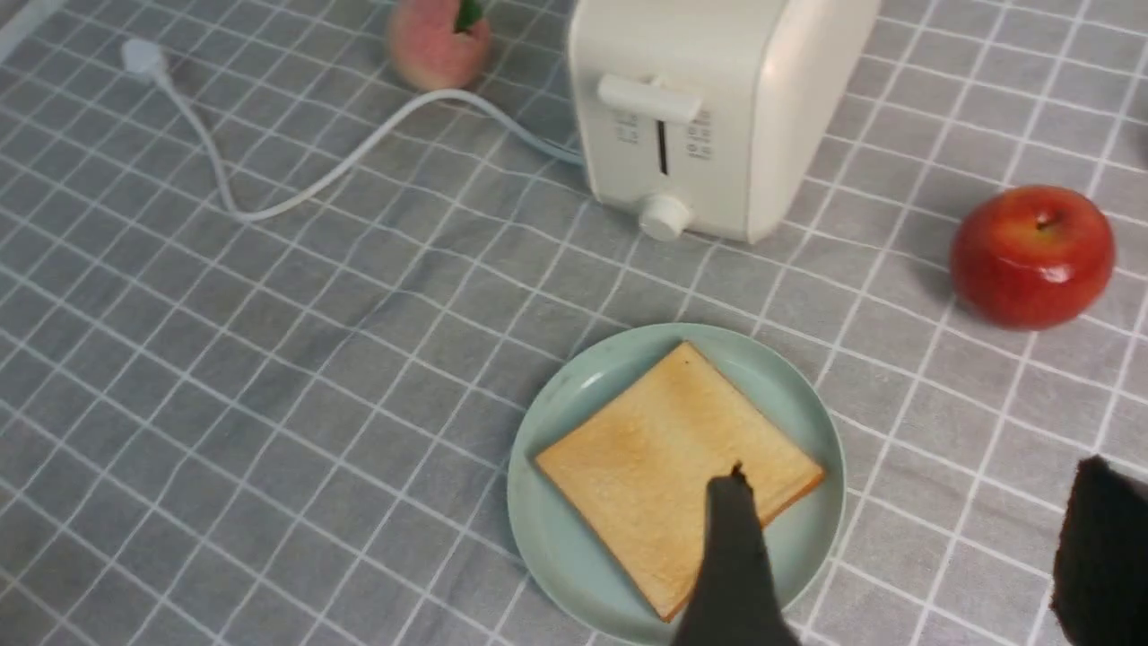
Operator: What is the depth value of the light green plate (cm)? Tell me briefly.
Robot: 45.4 centimeters or so.
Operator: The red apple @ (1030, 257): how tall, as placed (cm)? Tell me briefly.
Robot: Its top is 6.9 centimeters up.
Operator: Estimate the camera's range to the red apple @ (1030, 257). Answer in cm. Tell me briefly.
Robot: The red apple @ (1030, 257) sits about 42.1 centimeters away.
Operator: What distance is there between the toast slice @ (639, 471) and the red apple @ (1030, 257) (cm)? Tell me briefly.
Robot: Best guess: 23.1 centimeters.
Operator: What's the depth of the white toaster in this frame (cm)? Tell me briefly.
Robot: Depth: 42.3 centimeters.
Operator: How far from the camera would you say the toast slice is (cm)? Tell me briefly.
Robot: 44.4 centimeters, roughly.
